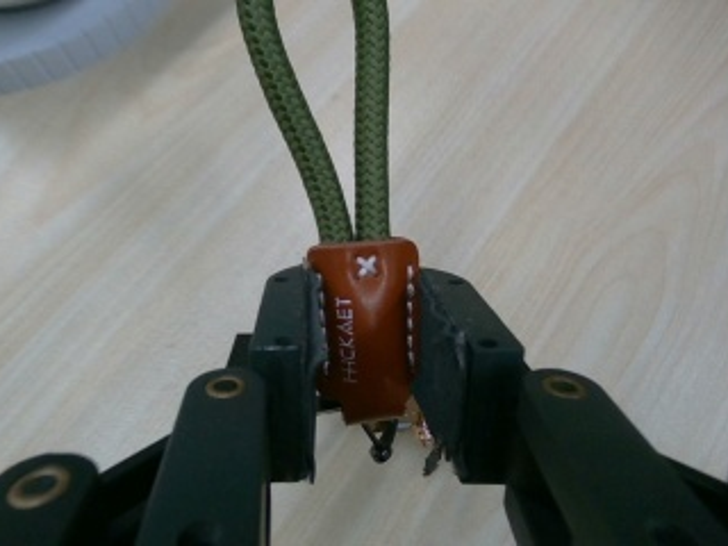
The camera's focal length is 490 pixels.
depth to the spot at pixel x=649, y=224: 184 millimeters.
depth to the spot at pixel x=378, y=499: 146 millimeters.
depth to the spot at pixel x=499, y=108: 197 millimeters.
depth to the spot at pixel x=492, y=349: 77 millimeters.
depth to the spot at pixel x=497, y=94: 199 millimeters.
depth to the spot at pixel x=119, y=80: 188 millimeters.
